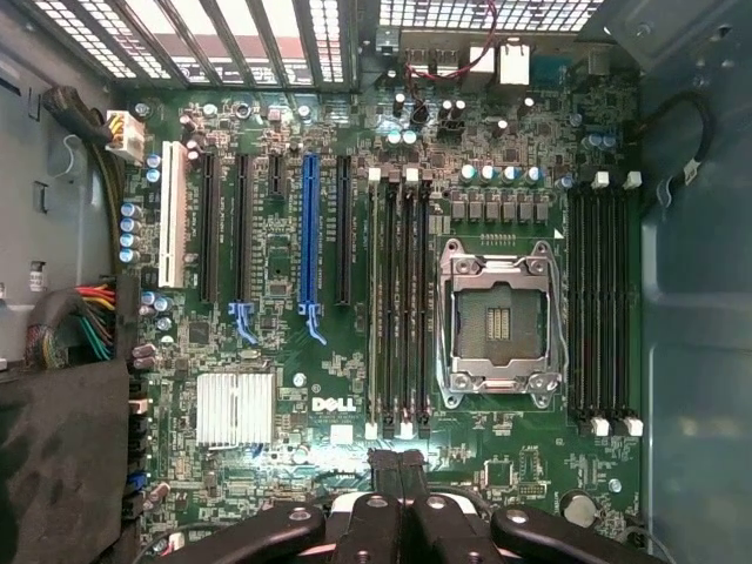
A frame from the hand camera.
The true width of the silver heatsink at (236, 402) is 4.4 cm.
